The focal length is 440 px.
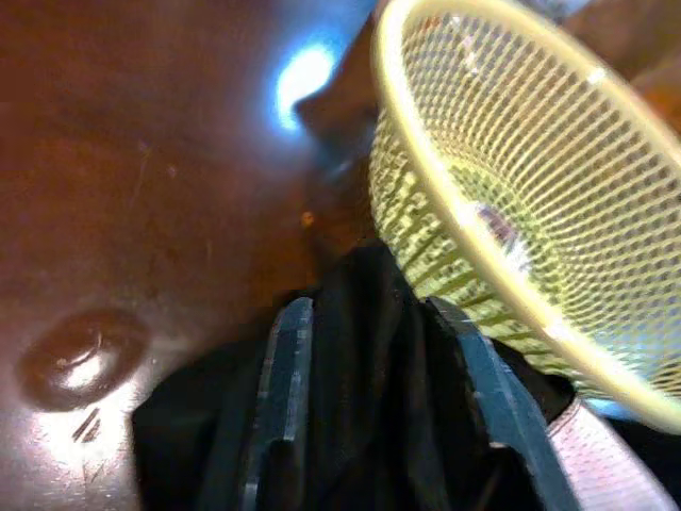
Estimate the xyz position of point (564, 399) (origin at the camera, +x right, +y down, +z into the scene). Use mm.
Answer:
(73, 49, 143)

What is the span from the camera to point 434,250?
6.03 inches

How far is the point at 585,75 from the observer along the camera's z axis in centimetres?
29.2

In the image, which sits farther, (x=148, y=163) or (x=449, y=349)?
(x=148, y=163)

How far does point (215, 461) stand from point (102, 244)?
0.144 m

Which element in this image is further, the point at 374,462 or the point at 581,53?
the point at 581,53

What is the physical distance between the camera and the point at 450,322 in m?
0.101

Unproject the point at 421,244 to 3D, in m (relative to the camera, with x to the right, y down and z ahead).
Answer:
(0.028, -0.003, 0.160)

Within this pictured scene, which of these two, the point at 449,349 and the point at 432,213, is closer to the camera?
the point at 449,349

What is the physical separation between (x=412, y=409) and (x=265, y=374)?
0.031 m

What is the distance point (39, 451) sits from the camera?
0.420 feet

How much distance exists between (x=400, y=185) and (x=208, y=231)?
9.7cm

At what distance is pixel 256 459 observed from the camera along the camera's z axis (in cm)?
6.5

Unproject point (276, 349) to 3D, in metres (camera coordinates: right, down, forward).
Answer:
(-0.014, 0.019, 0.087)

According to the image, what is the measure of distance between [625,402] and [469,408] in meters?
0.082

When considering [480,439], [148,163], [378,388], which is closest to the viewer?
[480,439]

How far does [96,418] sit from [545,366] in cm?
15.0

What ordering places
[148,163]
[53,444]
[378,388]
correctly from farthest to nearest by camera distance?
[148,163], [53,444], [378,388]

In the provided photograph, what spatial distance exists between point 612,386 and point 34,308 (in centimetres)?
19.2

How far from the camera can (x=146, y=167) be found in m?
0.208

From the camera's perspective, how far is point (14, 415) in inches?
5.17

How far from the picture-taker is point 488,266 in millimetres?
137

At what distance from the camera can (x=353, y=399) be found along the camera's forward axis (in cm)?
9.3
